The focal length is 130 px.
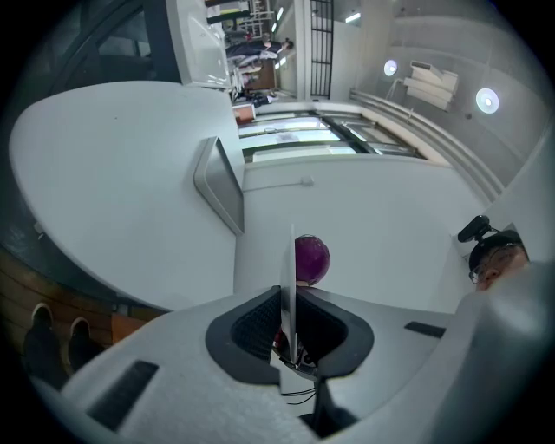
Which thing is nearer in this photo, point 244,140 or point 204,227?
point 204,227

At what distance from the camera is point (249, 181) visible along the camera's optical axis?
100.6 centimetres

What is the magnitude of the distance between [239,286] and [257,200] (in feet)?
1.857

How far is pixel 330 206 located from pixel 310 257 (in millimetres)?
840

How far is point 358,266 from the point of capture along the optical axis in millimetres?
670

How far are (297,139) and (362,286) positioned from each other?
252.1 cm

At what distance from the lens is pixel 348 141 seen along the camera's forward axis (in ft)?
6.628

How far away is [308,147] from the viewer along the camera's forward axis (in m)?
2.007

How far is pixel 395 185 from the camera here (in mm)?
1010

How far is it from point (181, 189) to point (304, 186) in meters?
0.849

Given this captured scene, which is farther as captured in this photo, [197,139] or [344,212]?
[344,212]

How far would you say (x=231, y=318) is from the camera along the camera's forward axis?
0.188 feet

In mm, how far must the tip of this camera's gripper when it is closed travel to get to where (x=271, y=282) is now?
596

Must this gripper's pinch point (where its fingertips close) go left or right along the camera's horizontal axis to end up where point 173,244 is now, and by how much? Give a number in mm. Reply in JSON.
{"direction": "left", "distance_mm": 220}

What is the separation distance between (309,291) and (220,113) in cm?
83.0

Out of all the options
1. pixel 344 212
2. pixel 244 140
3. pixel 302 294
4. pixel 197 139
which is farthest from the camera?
pixel 244 140

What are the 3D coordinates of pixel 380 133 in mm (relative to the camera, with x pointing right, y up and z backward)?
(2834, 2514, -2746)

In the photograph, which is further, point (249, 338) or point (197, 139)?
point (197, 139)

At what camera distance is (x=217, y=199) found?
1.242 feet

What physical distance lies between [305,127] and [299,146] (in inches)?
38.35

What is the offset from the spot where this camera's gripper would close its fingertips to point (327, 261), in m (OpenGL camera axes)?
(0.038, 0.015, -0.010)

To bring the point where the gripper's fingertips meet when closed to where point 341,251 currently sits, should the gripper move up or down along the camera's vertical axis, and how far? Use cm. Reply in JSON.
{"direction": "down", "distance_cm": 12.5}

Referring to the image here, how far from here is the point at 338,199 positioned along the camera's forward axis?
909 mm

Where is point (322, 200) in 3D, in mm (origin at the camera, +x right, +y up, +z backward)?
(300, 150, -904)

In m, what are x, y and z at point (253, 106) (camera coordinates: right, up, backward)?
(-0.650, 2.841, -2.569)

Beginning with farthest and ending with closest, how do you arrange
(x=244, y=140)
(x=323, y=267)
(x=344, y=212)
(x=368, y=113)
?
(x=368, y=113)
(x=244, y=140)
(x=344, y=212)
(x=323, y=267)

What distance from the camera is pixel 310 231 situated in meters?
0.788
